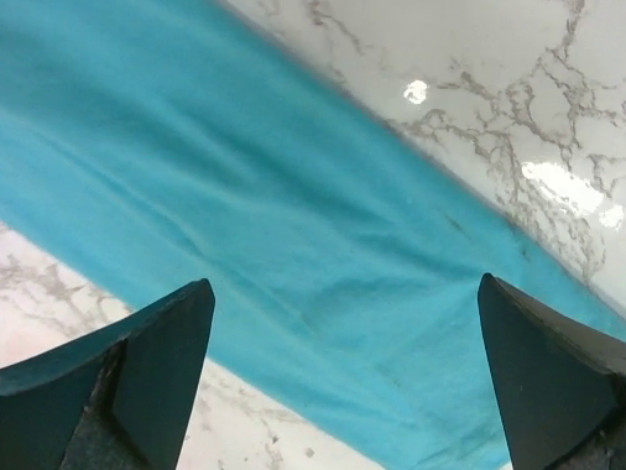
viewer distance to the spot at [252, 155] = 8.0 in
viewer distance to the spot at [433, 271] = 8.0 in
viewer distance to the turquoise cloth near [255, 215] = 8.7 in
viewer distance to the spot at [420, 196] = 7.4 in
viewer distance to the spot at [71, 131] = 9.3 in
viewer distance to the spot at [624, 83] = 5.7 in
